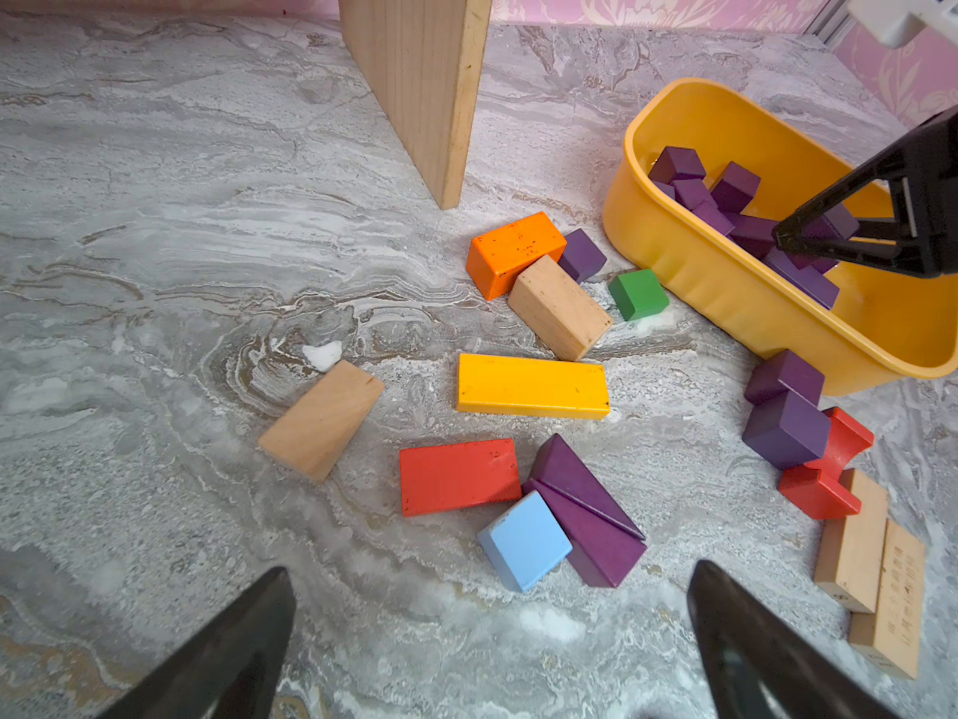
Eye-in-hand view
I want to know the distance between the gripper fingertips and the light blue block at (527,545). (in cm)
Approximately 9.4 centimeters.
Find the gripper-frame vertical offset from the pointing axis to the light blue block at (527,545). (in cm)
6.7 centimeters down.
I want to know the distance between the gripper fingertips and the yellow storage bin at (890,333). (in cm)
Approximately 36.5 centimeters.
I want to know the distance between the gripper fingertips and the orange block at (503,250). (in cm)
Approximately 19.4 centimeters.
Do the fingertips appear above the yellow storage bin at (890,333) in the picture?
No.
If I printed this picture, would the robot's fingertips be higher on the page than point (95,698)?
Yes.
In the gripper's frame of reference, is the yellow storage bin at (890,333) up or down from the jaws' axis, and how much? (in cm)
3.5 centimeters down.
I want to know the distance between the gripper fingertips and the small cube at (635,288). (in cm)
Approximately 23.1 centimeters.
